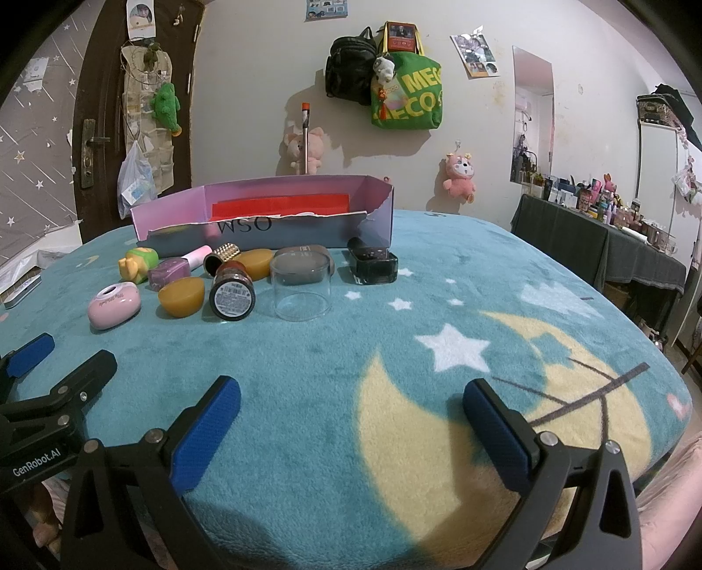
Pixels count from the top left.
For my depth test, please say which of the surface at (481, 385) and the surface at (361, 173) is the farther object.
the surface at (361, 173)
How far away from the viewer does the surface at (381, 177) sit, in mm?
1218 mm
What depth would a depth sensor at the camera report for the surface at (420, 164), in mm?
1176 mm
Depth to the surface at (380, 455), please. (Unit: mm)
89 mm
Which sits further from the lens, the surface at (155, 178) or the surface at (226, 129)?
the surface at (226, 129)
